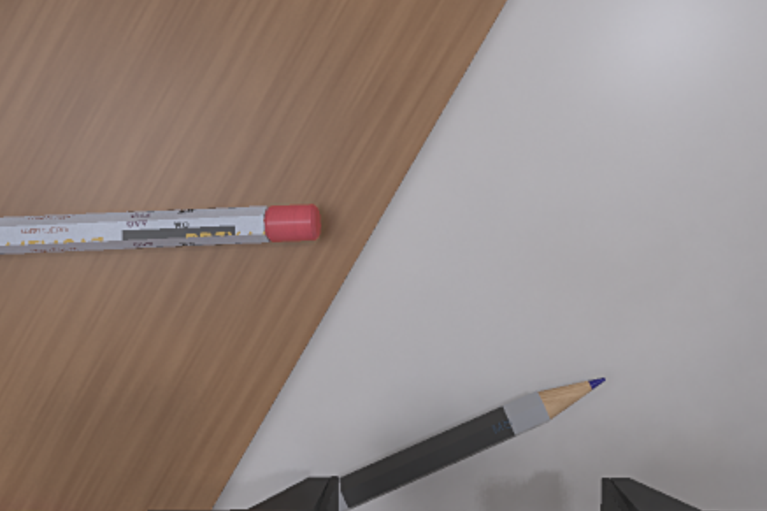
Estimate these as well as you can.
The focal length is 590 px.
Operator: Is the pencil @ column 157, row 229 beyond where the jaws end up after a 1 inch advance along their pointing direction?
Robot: no
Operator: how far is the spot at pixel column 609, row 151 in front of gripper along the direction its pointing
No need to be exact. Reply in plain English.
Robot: Roughly 1 inch ahead of the tips.
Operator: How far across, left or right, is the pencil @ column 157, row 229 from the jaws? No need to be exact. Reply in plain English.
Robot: That's 3 inches left.
